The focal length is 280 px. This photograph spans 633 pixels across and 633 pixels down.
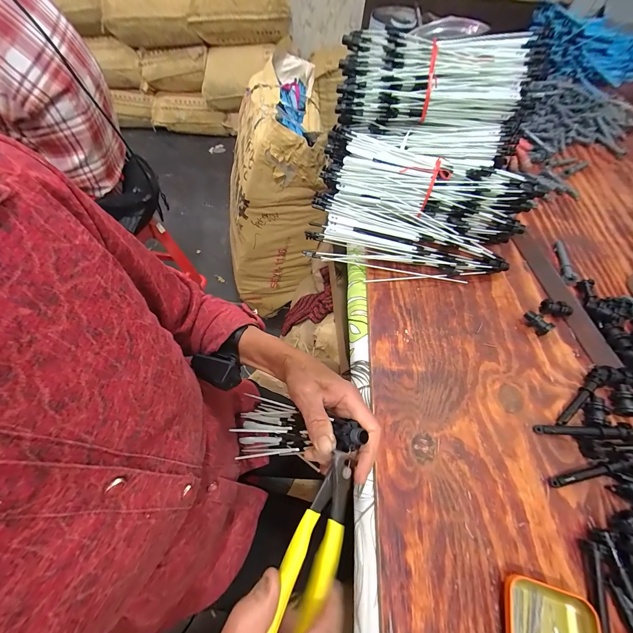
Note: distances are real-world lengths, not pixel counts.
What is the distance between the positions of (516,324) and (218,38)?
2.350 metres

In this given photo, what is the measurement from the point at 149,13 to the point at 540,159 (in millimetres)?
2357

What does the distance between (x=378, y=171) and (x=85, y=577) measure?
534mm

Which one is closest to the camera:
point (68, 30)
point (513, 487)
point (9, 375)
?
point (9, 375)

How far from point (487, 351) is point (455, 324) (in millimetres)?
55

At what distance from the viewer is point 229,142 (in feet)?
7.122

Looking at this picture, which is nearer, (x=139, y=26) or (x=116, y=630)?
(x=116, y=630)

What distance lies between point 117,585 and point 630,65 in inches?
69.44

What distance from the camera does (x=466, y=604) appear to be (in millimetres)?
270

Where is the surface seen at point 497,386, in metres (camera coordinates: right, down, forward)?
(0.241, 0.093, 0.380)

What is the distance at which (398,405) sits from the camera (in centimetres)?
36.1

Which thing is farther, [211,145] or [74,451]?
[211,145]

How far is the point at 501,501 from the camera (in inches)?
12.32

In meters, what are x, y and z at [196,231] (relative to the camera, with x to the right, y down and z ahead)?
(-0.706, -0.501, 1.673)

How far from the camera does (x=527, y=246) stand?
51.0 centimetres

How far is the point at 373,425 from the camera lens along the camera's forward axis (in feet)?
0.858

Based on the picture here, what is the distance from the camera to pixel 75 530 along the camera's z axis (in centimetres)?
16.4

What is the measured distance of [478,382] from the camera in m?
0.381

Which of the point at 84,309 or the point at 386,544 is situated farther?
the point at 386,544

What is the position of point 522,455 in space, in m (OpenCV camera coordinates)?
(0.245, 0.165, 0.339)

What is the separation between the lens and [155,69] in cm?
196.2

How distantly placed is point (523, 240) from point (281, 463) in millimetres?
624

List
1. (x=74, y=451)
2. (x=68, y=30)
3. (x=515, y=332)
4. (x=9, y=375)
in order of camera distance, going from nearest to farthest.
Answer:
1. (x=9, y=375)
2. (x=74, y=451)
3. (x=515, y=332)
4. (x=68, y=30)
